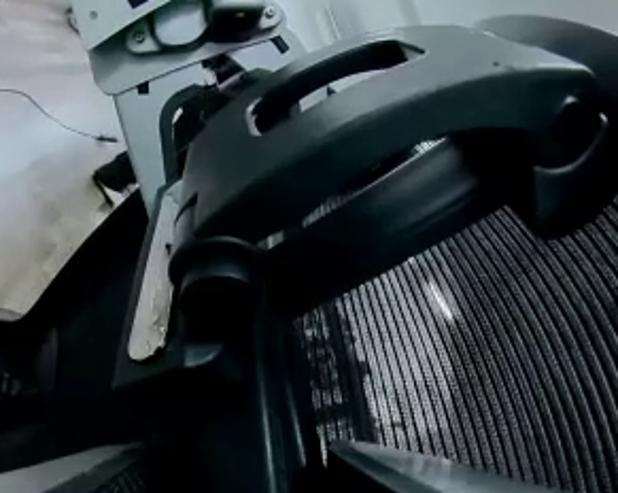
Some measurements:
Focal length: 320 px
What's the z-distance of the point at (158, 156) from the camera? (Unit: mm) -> 187 mm
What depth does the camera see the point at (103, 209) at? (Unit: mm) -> 1873 mm
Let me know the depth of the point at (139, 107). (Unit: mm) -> 181 mm
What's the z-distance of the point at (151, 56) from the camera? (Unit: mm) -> 175 mm
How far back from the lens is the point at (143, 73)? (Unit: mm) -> 176 mm
